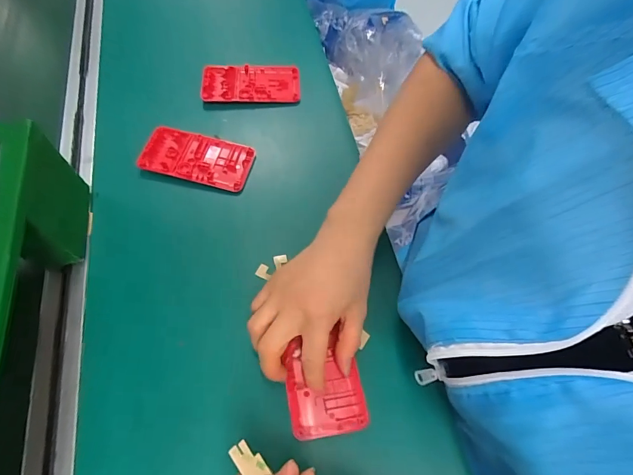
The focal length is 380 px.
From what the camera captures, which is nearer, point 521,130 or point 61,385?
point 521,130

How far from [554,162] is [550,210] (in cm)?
2.8

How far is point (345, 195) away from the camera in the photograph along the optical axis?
0.34 metres

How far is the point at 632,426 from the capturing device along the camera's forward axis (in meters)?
0.17

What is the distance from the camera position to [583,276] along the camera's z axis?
195mm

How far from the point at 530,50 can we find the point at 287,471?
28.9cm

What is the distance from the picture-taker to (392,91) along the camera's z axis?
0.78 m

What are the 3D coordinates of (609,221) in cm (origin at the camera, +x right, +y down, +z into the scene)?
(13.9, -0.8, 19.3)

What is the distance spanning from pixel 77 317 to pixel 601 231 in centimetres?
40.6

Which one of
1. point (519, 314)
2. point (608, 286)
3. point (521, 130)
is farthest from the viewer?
point (521, 130)

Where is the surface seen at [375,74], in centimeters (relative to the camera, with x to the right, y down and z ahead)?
(11.6, -32.9, 78.0)

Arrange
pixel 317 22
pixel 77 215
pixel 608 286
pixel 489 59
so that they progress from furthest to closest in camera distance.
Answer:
1. pixel 317 22
2. pixel 77 215
3. pixel 489 59
4. pixel 608 286

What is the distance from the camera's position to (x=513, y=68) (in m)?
0.23

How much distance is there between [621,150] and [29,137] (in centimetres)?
40.2

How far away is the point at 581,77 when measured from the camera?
8.30 inches

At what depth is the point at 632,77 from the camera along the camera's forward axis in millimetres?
192

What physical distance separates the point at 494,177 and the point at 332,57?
67.5 centimetres

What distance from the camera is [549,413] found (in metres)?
0.20

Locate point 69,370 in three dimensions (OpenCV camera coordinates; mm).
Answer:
(-226, 121, 330)

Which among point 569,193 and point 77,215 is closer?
point 569,193

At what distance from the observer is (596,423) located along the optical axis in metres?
0.18

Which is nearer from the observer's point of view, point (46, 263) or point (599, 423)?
point (599, 423)

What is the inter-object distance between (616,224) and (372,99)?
2.139 feet
